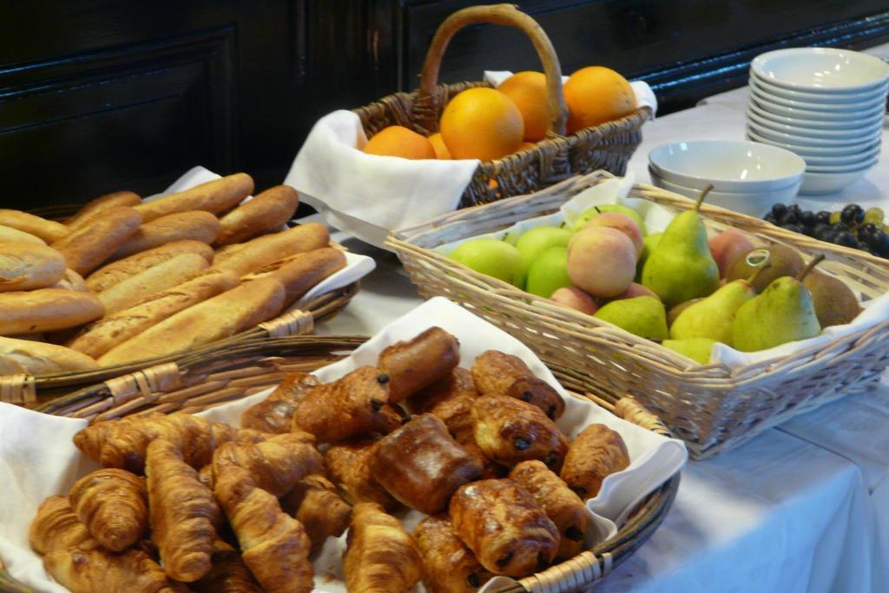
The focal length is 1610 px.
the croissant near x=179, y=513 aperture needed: 4 cm
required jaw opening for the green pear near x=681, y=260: 6 cm
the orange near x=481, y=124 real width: 8 cm
